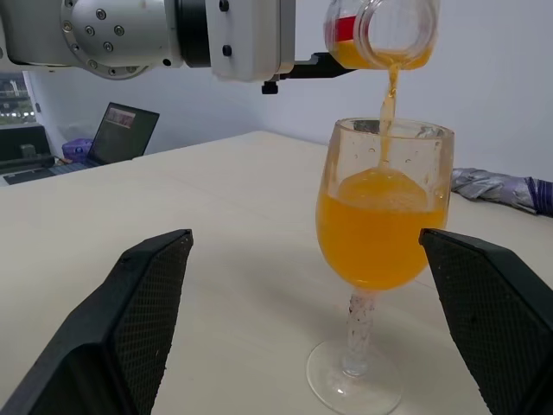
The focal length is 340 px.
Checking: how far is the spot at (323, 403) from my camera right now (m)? Estimated at 0.218 m.
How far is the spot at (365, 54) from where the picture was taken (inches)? 6.2 in from the camera.
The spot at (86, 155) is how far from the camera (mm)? That's 1073 mm.
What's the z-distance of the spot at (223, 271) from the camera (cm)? Maybe 34.5 cm.
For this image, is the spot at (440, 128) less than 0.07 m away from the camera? No.
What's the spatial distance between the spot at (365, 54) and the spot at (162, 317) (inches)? I'd say 5.6 in.
